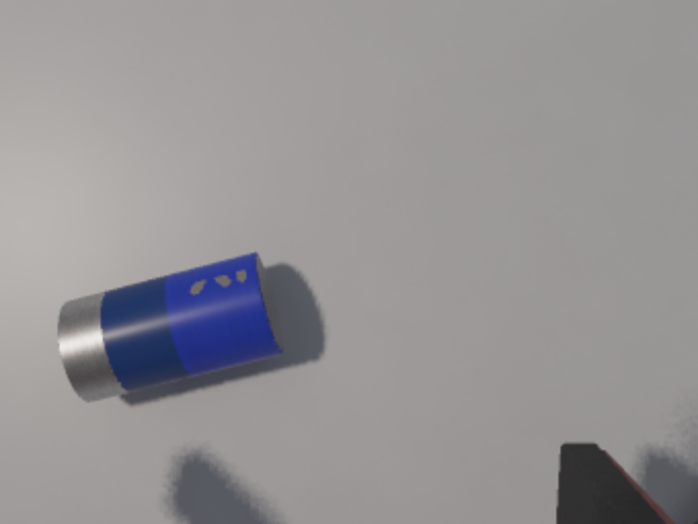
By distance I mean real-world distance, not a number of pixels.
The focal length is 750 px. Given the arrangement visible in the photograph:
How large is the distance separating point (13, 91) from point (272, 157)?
78 millimetres

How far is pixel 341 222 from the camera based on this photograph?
200 mm

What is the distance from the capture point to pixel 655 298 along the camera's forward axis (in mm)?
197

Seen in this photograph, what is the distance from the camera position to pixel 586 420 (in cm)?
19.5

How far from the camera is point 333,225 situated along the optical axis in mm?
200

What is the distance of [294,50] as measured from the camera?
20.4 cm

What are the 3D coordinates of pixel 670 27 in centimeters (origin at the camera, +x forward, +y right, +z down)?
(20.3, 8.3, -6.1)

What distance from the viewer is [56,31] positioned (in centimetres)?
20.5

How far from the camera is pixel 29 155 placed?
0.202 m

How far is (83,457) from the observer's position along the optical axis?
196 mm

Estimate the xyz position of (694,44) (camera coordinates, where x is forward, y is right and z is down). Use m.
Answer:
(0.202, 0.089, -0.057)
